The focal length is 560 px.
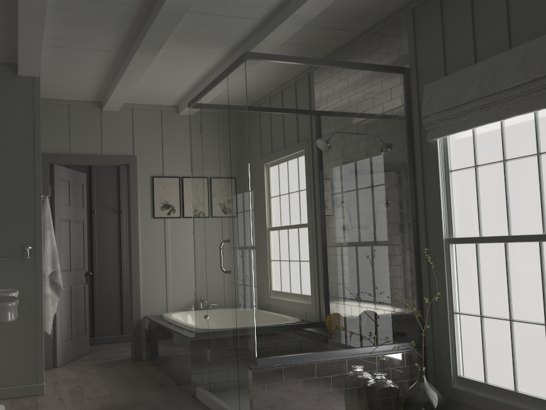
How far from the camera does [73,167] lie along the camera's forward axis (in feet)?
22.7

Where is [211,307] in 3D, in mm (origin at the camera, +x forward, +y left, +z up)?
(4035, 452, -753)

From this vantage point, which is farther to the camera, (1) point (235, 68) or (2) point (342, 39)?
(2) point (342, 39)

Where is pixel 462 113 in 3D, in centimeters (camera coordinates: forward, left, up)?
(341, -111, 54)

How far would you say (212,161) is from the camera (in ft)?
13.1

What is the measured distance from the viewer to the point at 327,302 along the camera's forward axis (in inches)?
139

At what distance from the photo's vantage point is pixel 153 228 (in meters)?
5.99

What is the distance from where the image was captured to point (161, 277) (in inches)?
235

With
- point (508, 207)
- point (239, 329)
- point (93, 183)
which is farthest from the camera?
point (93, 183)

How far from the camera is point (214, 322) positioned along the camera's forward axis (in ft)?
13.0

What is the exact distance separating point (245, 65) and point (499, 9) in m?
1.45

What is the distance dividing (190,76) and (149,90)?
592 mm

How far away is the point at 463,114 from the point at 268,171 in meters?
1.20

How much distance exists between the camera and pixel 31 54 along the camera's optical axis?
410 centimetres

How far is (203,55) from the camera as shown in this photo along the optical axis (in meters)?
4.66

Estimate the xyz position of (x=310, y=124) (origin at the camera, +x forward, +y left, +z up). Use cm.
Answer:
(359, -23, 52)

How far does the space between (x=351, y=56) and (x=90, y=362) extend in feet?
13.2

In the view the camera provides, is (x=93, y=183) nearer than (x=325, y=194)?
No

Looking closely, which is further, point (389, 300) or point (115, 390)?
point (115, 390)

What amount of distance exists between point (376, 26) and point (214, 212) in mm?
1836

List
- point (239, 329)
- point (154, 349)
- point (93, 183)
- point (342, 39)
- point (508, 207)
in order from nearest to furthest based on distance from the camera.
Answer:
1. point (508, 207)
2. point (239, 329)
3. point (342, 39)
4. point (154, 349)
5. point (93, 183)

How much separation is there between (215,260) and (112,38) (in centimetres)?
186

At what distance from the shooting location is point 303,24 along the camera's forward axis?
3.90m
